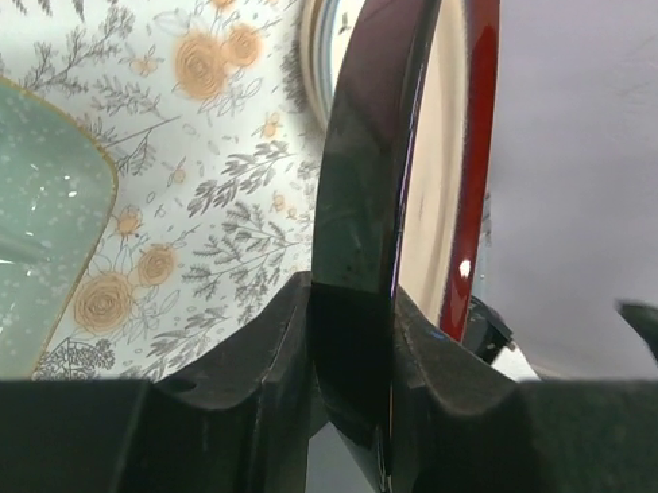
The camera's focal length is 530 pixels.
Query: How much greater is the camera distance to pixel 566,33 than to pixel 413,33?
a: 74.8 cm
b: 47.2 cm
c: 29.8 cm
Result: b: 47.2 cm
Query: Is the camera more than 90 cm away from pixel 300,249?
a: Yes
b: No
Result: b: No
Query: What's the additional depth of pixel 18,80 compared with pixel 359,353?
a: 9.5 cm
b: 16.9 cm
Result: b: 16.9 cm
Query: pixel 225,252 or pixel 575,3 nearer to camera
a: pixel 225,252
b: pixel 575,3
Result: a: pixel 225,252
